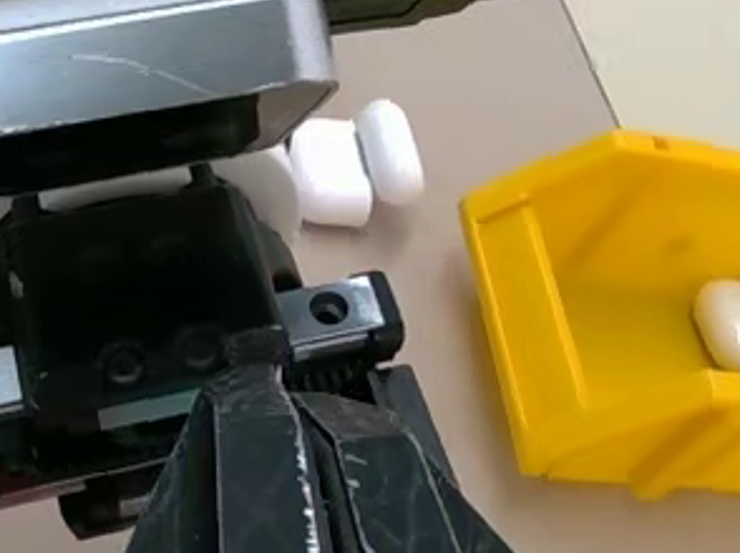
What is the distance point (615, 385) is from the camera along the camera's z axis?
38.8 cm

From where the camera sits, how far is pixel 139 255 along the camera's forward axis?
13.8cm

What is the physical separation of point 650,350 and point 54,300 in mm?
312

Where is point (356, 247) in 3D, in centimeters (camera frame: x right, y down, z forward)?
(-0.6, -1.1, 38.6)

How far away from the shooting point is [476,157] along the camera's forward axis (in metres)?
0.445

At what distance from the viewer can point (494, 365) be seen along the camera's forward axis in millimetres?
371

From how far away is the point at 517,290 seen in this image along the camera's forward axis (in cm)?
35.1

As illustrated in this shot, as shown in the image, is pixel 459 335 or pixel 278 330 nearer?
pixel 278 330

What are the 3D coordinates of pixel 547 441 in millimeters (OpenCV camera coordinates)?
(55, 52, 321)

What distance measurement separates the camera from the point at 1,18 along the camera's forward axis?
97 mm

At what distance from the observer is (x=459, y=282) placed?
0.391 meters

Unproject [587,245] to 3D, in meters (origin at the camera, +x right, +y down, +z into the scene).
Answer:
(0.082, -0.011, 0.400)

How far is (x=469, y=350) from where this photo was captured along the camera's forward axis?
1.221 ft

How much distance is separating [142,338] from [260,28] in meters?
0.048

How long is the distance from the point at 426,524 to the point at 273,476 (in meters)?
0.011

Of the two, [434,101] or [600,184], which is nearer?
[600,184]

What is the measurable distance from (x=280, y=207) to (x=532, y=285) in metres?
0.192

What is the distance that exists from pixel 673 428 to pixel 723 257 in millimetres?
123

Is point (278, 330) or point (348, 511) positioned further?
point (278, 330)

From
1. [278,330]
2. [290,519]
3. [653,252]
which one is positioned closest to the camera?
[290,519]

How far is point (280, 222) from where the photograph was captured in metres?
0.171

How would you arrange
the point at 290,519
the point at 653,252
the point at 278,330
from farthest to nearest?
the point at 653,252, the point at 278,330, the point at 290,519
